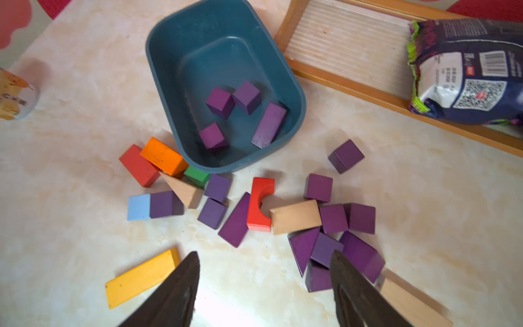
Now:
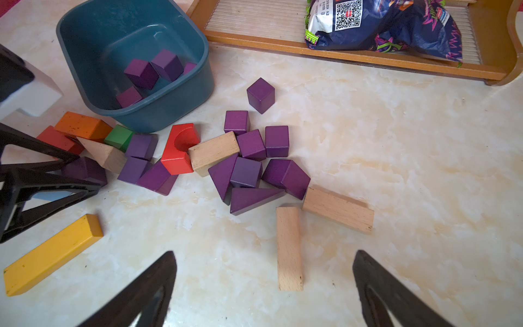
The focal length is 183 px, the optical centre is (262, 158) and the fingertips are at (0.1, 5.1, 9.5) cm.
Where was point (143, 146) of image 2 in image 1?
[221, 190]
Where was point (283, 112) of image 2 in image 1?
[364, 177]
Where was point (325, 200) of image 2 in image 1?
[401, 297]
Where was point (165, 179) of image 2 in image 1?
[244, 233]
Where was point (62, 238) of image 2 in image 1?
[151, 267]
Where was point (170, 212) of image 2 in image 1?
[242, 262]
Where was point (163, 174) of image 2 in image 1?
[242, 229]
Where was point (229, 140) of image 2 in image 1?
[312, 211]
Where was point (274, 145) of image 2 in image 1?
[359, 228]
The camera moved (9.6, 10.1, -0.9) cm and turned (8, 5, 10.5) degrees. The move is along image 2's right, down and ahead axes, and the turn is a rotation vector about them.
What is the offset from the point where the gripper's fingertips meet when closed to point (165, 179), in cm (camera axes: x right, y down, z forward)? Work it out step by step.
In image 1: (244, 233)
Lens distortion: small
Corrected for the turn = (244, 233) rotated by (-8, -5, -10.5) degrees = (244, 269)
Parallax in y = 269 - 179 = 90 px
Pixels from centre = 269 - 158 = 111 px
Depth = (focal length · move down - pixels from centre · move ahead) / parallax = (183 · 10.1 - 111 · (-0.9)) / 90 = (1848.3 - (-99.9)) / 90 = 1948.2 / 90 = 21.6 cm
Right of the camera ≈ -11.4 cm
Down from the camera ≈ 2.3 cm
From the fingertips = (right, down, depth) - fingertips = (-11.4, 2.3, 21.6) - (0.1, 5.1, 9.5) = (-11.5, -2.8, 12.1) cm
Between the fingers? no
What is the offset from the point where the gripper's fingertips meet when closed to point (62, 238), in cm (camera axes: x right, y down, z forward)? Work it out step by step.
In image 1: (151, 267)
Lens distortion: small
Corrected for the turn = (151, 267) rotated by (-8, -5, -10.5) degrees = (142, 337)
Parallax in y = 337 - 238 = 99 px
Pixels from centre = 337 - 158 = 179 px
Depth = (focal length · move down - pixels from centre · move ahead) / parallax = (183 · 10.1 - 179 · (-0.9)) / 99 = (1848.3 - (-161.1)) / 99 = 2009.4 / 99 = 20.3 cm
Right of the camera ≈ -22.2 cm
Down from the camera ≈ 8.3 cm
From the fingertips = (right, down, depth) - fingertips = (-22.2, 8.3, 20.3) - (0.1, 5.1, 9.5) = (-22.3, 3.2, 10.8) cm
Between the fingers? no
